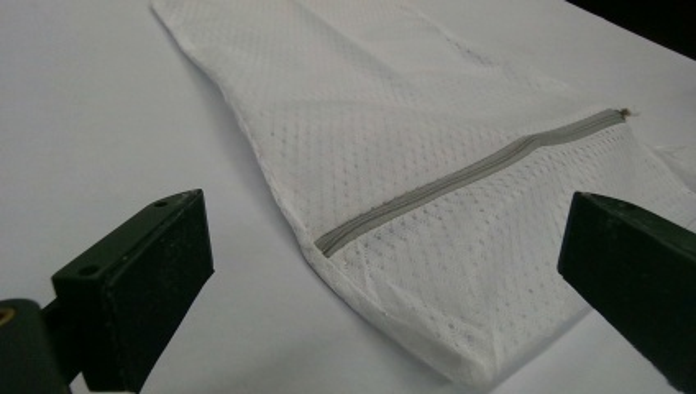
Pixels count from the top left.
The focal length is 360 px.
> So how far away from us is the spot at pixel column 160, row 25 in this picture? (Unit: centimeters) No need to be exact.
32
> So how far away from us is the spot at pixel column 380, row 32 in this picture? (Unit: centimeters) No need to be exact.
38
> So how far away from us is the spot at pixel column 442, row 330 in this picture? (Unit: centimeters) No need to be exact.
16
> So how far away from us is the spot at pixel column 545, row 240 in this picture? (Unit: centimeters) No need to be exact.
21
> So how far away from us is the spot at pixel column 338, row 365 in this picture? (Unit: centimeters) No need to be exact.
15
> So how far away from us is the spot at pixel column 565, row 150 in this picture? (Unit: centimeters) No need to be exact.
28
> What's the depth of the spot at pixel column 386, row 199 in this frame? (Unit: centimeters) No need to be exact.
21
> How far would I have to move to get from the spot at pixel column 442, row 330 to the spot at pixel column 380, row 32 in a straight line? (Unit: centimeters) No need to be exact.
32
